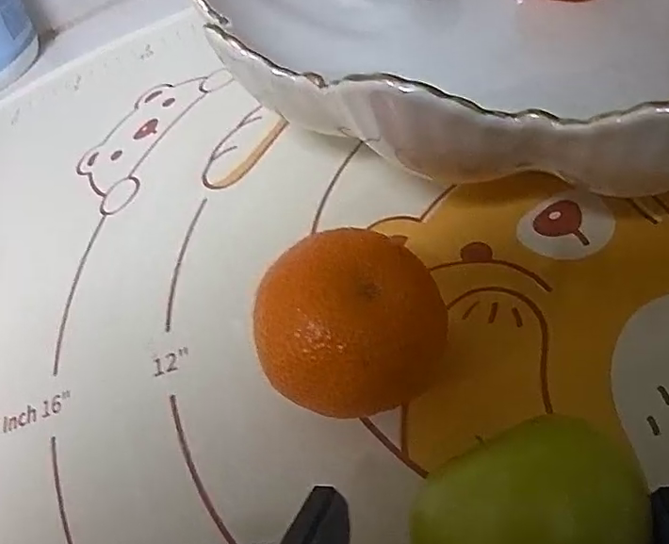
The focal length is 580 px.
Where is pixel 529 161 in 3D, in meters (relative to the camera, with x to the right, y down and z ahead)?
(0.046, -0.028, 0.133)

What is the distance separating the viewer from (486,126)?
0.396ft

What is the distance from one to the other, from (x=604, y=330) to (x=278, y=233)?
0.111m

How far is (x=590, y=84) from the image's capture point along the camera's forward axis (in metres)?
0.203

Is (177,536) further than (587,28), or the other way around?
(587,28)

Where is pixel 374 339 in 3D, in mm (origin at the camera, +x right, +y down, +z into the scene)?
(9, 15, 127)

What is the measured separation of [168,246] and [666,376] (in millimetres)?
172

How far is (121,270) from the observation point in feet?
0.690

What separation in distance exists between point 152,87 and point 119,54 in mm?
70

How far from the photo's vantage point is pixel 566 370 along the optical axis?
144 millimetres

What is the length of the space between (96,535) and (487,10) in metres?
0.262

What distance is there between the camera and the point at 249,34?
20.9 cm

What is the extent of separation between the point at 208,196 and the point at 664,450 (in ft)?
0.588

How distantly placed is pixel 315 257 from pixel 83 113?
22.9cm

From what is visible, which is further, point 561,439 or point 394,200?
point 394,200

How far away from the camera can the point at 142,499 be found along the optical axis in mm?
153

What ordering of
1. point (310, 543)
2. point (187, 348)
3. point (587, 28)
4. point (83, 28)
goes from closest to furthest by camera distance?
point (310, 543) < point (187, 348) < point (587, 28) < point (83, 28)

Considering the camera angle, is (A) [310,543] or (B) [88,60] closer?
(A) [310,543]

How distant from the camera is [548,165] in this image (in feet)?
0.437

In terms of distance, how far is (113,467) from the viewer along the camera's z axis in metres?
0.162

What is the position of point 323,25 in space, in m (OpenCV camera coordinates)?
(-0.010, -0.111, 0.248)

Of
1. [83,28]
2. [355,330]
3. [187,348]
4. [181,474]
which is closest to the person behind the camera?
[355,330]

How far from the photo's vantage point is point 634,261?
0.521ft
